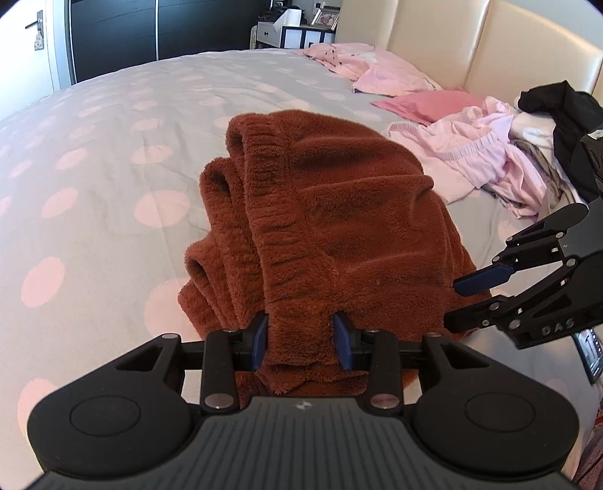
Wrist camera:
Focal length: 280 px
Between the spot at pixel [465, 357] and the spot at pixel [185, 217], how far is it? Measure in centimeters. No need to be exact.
31 cm or so.
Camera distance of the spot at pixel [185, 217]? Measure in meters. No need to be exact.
0.30 m.
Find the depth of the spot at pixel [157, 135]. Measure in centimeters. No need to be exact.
44 cm or so.
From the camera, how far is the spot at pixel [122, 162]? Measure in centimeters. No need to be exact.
37 cm from the camera.
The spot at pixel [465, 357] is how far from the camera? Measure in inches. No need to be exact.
The camera is 3 in from the spot at pixel [465, 357].
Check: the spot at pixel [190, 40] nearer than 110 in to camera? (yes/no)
Yes
